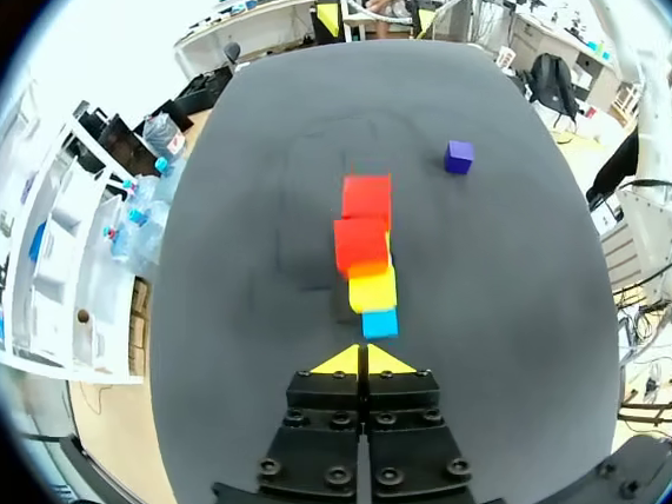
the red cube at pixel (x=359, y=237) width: 3.1 cm.
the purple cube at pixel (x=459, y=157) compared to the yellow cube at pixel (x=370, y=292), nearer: The yellow cube.
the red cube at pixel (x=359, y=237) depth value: 14.9 cm.
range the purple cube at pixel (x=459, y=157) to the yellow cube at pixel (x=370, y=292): 21.6 cm.
